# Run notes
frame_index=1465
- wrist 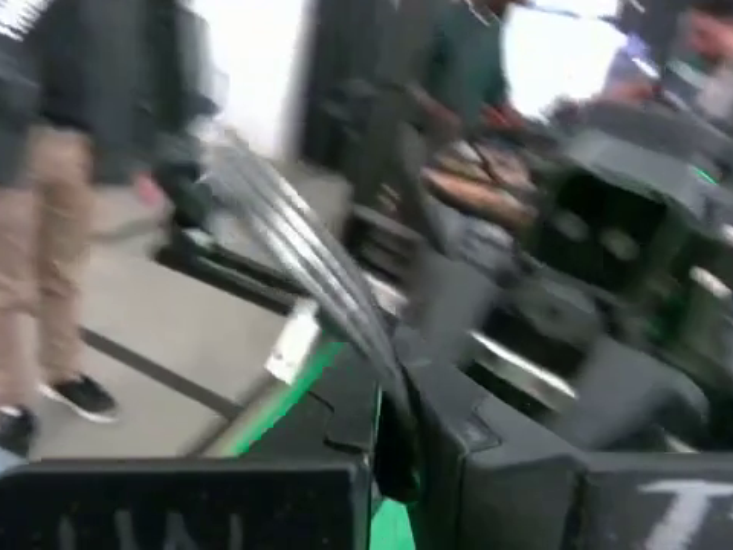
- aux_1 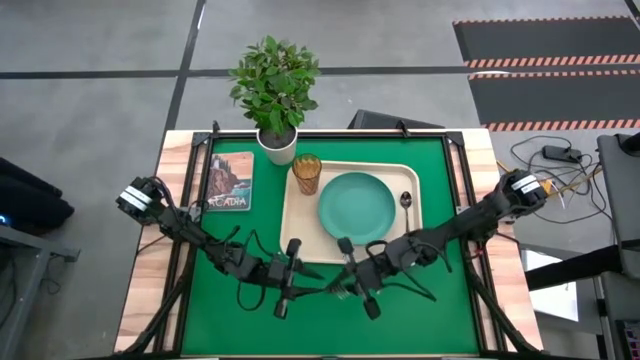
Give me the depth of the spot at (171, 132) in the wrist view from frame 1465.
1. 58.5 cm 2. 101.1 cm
1

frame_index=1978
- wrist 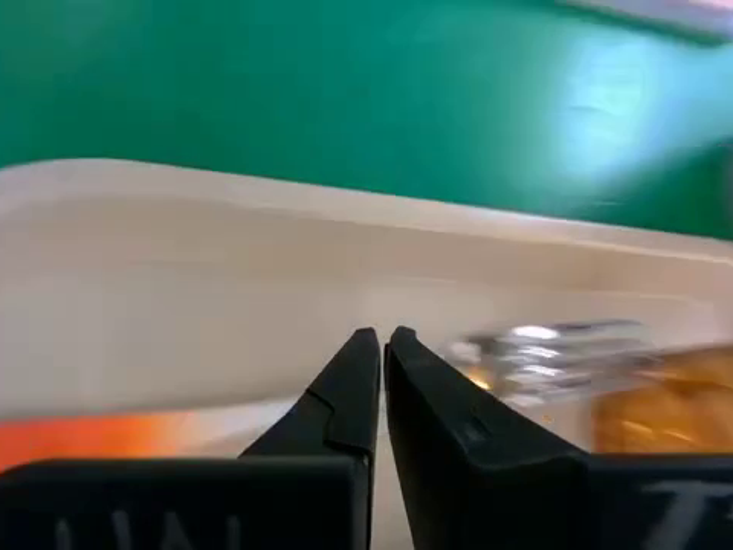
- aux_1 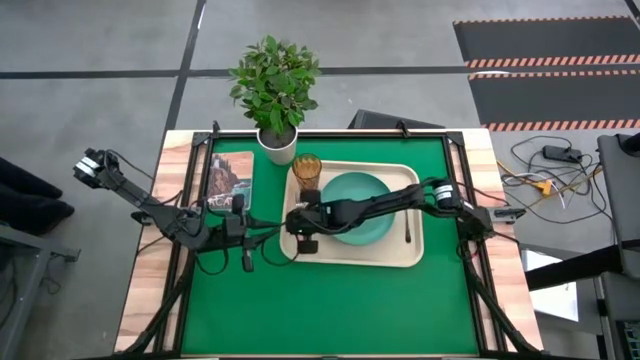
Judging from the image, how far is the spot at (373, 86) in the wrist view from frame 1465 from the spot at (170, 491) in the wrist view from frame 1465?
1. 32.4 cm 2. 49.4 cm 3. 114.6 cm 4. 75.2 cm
2

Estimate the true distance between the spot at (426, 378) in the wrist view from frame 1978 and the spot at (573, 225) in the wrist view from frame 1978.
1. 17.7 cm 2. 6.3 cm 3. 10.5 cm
3

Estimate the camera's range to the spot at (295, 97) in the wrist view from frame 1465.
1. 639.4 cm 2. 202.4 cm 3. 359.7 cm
3

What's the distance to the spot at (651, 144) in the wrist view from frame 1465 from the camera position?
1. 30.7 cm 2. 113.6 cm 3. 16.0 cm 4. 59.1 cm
3

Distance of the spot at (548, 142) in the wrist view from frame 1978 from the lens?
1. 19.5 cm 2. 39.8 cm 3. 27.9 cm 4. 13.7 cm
1

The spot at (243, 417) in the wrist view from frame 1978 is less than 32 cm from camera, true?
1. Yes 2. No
1

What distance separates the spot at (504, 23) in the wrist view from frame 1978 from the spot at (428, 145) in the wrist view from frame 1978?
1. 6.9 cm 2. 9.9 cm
1

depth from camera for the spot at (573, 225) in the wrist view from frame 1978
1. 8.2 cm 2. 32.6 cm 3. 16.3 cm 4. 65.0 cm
3

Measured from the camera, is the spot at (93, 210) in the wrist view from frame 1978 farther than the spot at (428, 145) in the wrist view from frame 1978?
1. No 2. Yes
1

